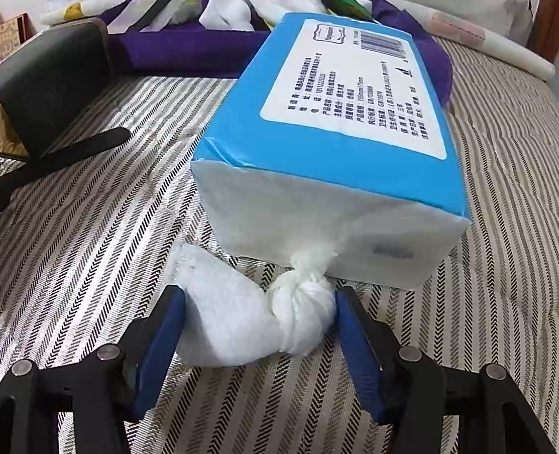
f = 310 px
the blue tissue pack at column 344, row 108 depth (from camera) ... 100 mm
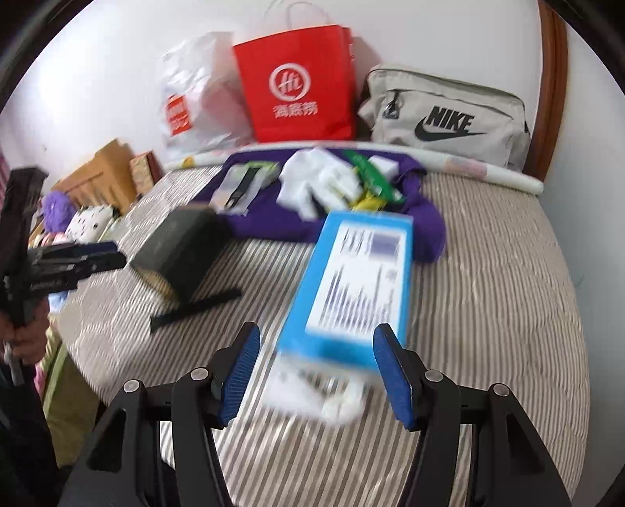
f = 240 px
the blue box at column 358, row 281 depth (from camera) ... 187 mm
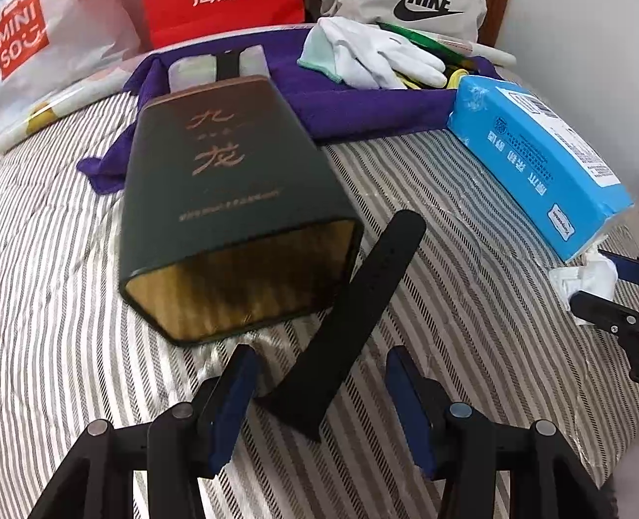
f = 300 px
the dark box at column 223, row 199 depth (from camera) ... 88 mm
